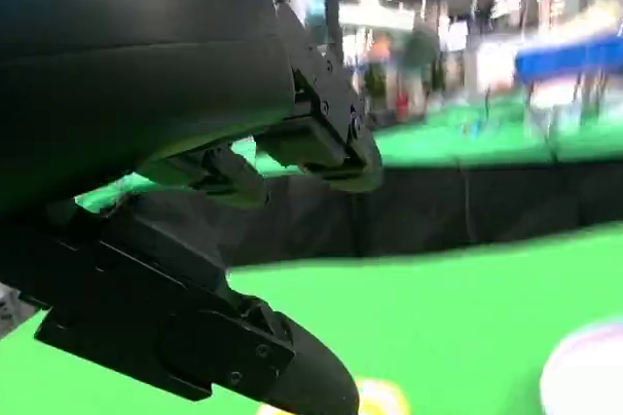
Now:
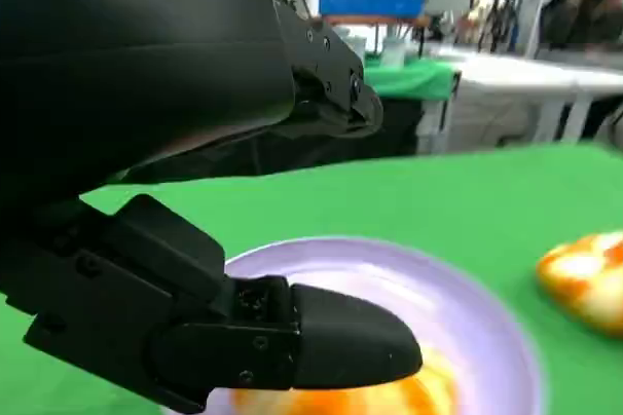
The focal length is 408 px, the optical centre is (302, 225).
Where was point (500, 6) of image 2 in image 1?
out of view
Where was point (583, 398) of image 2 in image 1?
out of view
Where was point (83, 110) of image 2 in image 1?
on the gripper
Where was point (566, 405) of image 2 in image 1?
out of view
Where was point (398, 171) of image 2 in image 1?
out of view
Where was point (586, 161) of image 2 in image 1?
out of view
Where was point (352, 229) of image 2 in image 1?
out of view
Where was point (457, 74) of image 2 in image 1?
out of view
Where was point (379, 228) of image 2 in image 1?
out of view
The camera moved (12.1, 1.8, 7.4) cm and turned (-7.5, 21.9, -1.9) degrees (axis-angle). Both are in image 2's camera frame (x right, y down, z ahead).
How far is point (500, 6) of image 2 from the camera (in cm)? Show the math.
In image 1: out of view, so can't triangulate
Depth by eye: about 499.8 cm
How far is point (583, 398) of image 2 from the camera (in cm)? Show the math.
In image 1: out of view, so can't triangulate
Depth by eye: about 21.0 cm
